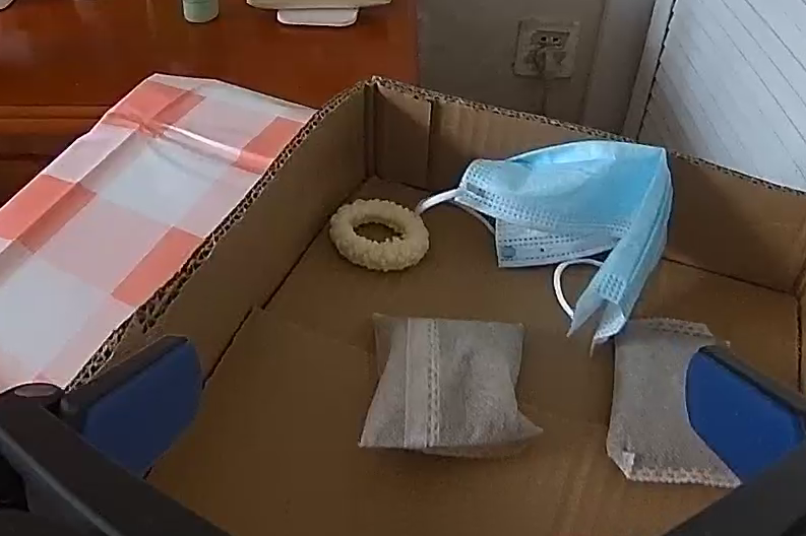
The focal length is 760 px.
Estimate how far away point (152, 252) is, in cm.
37.2
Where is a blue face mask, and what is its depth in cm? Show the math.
Pixel: (586, 197)
Opposite edges: (520, 266), (623, 142)
Size in the image = sqrt((623 - 520)^2 + (266 - 142)^2) = 161 px
Physical size: about 7.8 cm
Depth = focal length * physical size / size in the image = 760 * 7.8 / 161 = 36.8 cm
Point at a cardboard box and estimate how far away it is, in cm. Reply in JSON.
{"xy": [762, 262], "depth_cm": 36.0}
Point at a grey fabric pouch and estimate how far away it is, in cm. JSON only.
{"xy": [446, 395], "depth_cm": 26.9}
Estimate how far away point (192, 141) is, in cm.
44.6
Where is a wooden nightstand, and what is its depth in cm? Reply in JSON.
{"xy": [27, 74], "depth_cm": 59.7}
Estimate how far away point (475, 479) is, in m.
0.27
